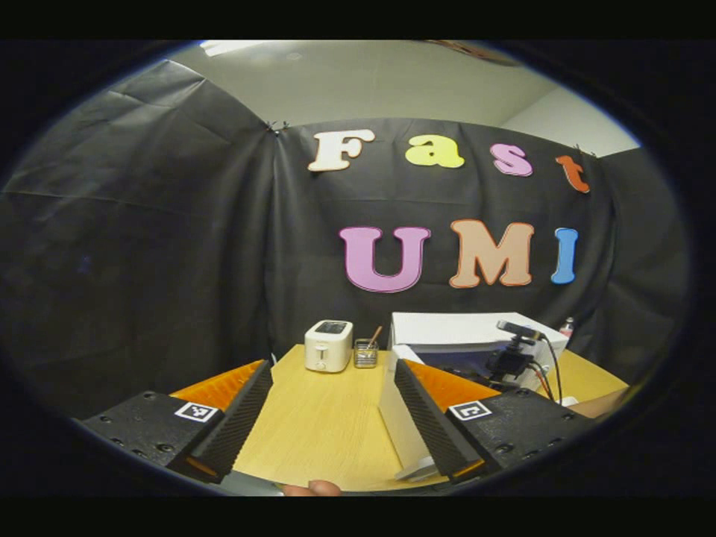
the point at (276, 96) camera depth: 1012 mm
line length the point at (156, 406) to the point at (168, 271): 593 mm
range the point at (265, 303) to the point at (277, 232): 329 mm
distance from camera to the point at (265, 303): 894 mm
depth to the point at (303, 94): 1017 mm
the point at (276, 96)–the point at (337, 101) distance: 383 mm
